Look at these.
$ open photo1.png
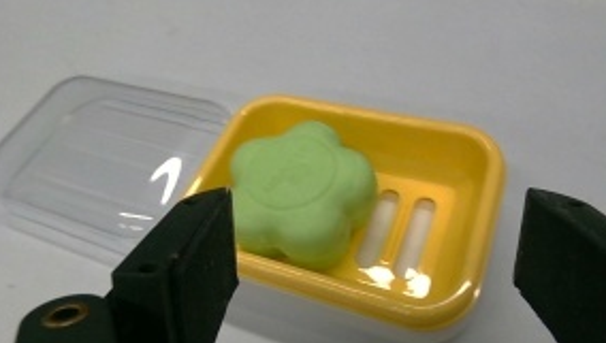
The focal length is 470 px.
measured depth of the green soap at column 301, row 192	7.2 inches.
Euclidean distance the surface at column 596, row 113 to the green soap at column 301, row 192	6.5 inches.
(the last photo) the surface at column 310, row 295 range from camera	6.8 inches.
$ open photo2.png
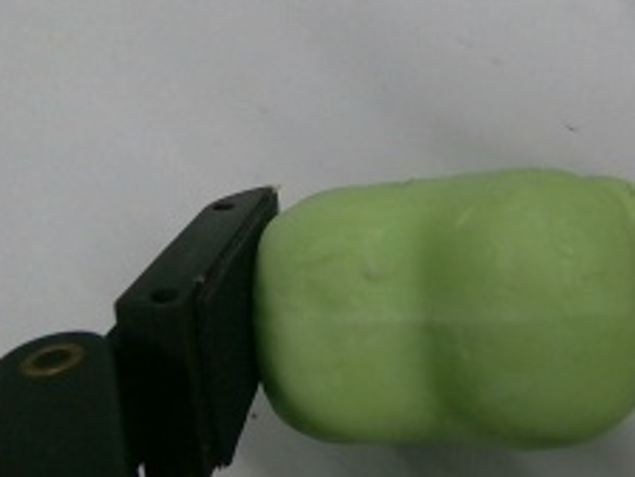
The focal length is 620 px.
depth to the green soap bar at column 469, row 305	2.7 inches.
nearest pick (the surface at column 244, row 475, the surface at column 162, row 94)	The surface at column 244, row 475.
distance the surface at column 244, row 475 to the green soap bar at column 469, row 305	3.1 inches.
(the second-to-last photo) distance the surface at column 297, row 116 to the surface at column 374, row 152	1.7 inches.
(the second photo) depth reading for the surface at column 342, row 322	3.0 inches.
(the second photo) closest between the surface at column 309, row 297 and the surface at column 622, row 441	The surface at column 309, row 297.
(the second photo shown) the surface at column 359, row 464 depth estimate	5.0 inches.
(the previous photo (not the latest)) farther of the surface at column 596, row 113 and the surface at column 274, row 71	The surface at column 274, row 71.
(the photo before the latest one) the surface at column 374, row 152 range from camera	8.8 inches.
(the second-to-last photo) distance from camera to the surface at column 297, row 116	9.2 inches.
